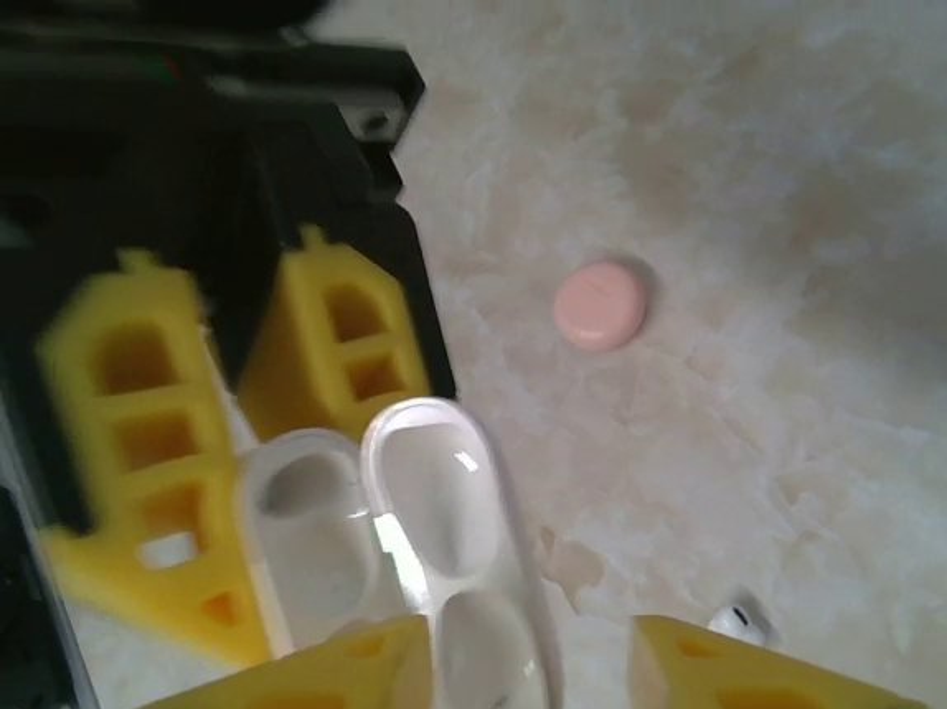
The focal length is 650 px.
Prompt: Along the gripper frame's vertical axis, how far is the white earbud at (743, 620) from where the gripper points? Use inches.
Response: down: 5.0 inches

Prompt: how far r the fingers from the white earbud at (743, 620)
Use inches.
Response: approximately 8.1 inches

